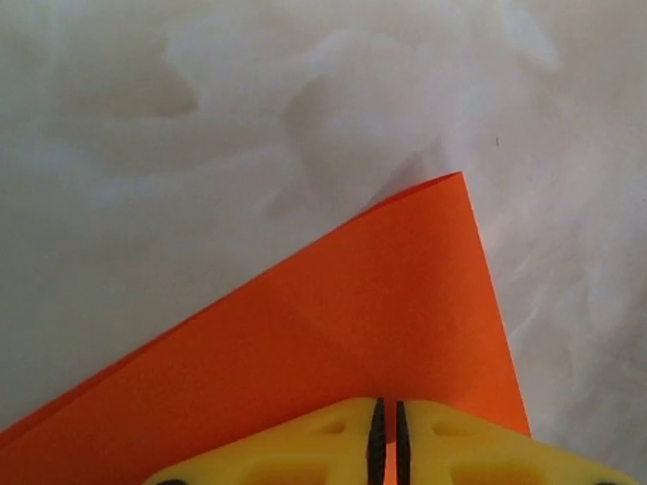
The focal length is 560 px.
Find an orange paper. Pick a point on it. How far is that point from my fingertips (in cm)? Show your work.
Where the fingertips would meet: at (390, 425), depth ≈ 9.4 cm
Orange paper: at (381, 310), depth ≈ 8.9 cm
Ahead = object depth - fingertip depth = 8.9 - 9.4 = -0.5 cm
Right of the fingertips ≈ -0.1 cm
Down from the fingertips ≈ -2.0 cm
Distance = √(ahead² + right² + down²) = √((-0.5)² + (-0.1)² + (-2.0)²) = 2.1 cm
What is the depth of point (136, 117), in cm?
6.4
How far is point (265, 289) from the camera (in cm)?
7.7
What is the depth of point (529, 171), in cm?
10.7
